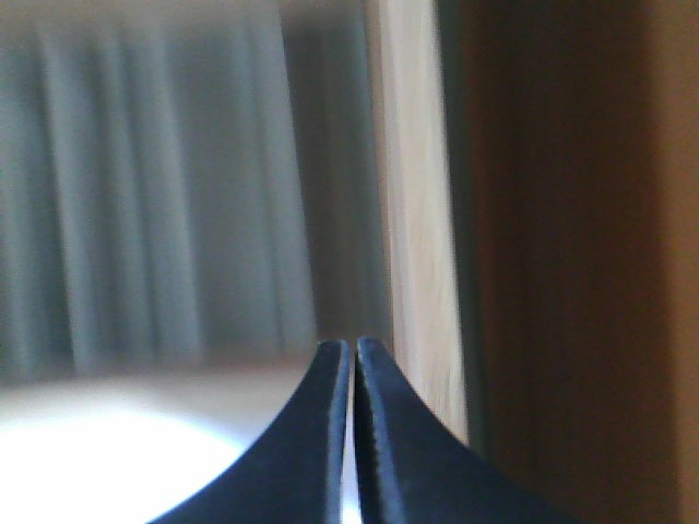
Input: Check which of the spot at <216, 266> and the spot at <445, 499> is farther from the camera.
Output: spot at <216, 266>
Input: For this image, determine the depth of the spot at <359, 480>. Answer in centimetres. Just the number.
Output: 8.4
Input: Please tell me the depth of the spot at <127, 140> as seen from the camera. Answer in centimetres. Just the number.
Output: 61.6
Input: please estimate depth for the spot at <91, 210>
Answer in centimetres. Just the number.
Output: 62.0
